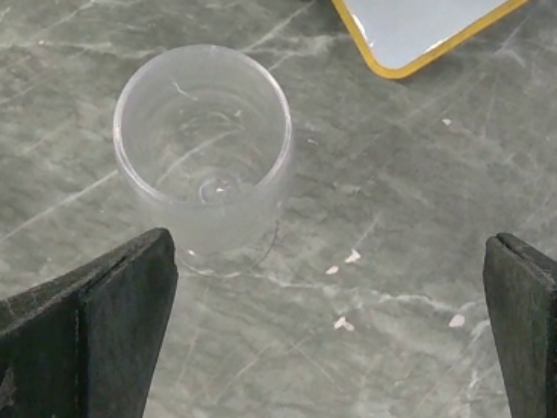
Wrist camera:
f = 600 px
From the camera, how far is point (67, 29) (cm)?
39.3

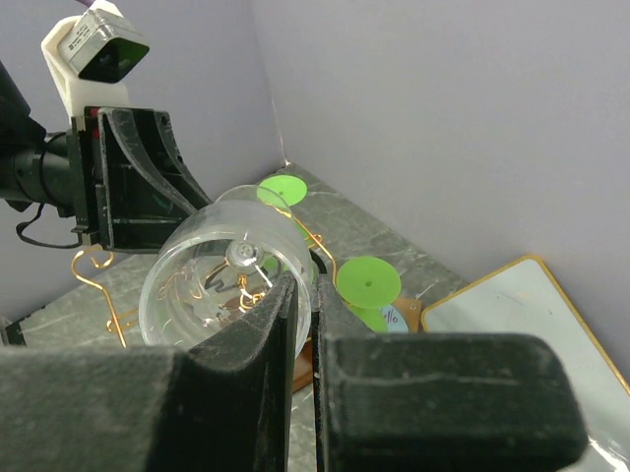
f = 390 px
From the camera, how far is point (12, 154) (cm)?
28.1

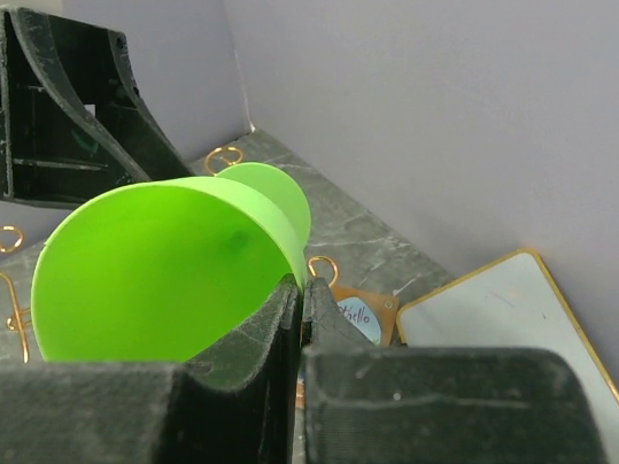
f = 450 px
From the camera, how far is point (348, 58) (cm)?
65.7

